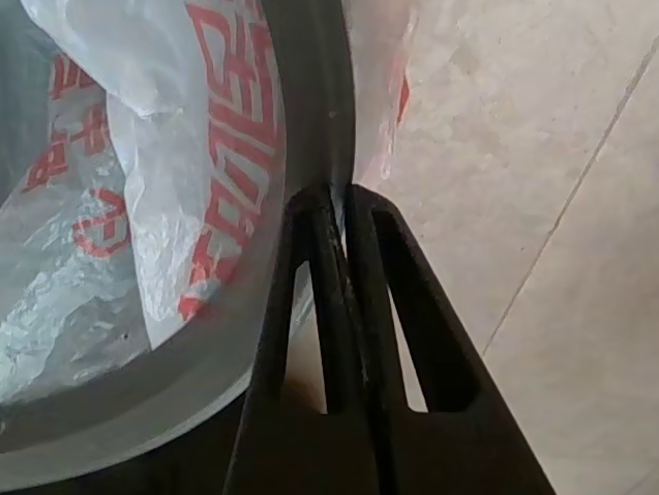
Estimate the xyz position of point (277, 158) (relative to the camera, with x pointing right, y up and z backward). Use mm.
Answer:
(-11, 18, -136)

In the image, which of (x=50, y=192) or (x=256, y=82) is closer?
(x=256, y=82)

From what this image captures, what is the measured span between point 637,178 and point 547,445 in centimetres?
41.4

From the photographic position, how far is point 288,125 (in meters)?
0.130

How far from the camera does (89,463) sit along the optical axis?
0.186 meters

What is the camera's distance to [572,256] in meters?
0.568

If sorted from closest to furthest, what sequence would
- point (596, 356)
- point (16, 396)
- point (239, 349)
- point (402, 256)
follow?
point (402, 256)
point (239, 349)
point (16, 396)
point (596, 356)

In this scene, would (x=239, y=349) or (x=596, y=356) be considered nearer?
(x=239, y=349)

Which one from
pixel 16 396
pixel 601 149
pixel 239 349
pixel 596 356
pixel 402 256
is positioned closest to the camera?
pixel 402 256

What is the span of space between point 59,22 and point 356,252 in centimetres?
8.2

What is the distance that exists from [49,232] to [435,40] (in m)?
0.302

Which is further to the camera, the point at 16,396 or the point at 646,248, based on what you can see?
the point at 646,248

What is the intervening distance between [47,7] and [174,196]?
4.8cm

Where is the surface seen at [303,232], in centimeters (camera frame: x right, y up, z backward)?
(-0.5, 0.3, -12.3)

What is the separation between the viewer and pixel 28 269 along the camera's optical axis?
7.09 inches

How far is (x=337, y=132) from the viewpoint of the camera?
0.425ft

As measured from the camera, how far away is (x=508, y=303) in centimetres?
61.1

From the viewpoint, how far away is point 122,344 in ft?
0.588

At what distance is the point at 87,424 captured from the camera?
0.592 feet

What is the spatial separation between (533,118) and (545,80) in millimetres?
30

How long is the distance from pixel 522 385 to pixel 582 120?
338mm

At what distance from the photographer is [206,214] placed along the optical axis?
0.149 m

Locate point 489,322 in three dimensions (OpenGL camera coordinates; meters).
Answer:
(0.147, -0.069, -0.627)
